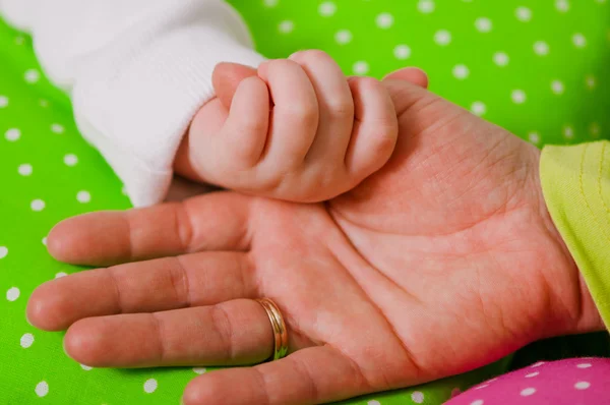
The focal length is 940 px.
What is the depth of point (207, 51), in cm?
35.7
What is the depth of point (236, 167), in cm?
31.4
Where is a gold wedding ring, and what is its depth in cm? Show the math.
Position in the image: (276, 328)
Endpoints: (267, 298), (284, 356)
Apparent size = sqrt((284 - 267)**2 + (356 - 298)**2) = 60 px
True size ~ 2.0 cm
Distance = focal length * true size / apparent size = 940 * 2.0 / 60 = 31.3 cm
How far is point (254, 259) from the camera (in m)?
0.338
